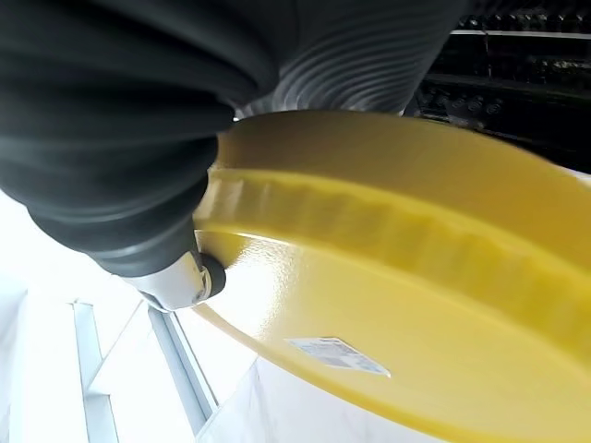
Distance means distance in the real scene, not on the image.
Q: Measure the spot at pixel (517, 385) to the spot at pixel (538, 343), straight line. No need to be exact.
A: 57 mm
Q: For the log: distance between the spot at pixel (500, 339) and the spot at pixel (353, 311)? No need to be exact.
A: 45 mm
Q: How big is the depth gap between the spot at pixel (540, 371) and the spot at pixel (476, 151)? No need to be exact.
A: 22 mm
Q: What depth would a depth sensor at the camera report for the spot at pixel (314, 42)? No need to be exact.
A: 69 mm
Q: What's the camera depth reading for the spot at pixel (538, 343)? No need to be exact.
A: 61 mm
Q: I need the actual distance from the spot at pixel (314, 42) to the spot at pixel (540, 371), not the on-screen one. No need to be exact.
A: 114 mm
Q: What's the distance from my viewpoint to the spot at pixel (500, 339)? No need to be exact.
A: 82 mm
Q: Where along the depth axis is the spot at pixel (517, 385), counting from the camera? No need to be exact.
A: 101 mm
